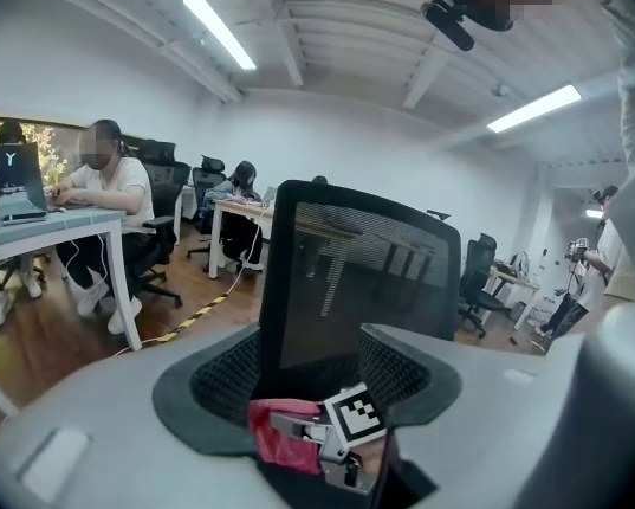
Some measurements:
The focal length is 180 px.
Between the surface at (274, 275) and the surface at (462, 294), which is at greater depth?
the surface at (462, 294)
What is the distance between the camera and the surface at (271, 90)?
approx. 214 centimetres
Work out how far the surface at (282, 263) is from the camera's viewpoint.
approx. 29 centimetres
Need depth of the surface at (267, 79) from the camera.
approx. 205 centimetres
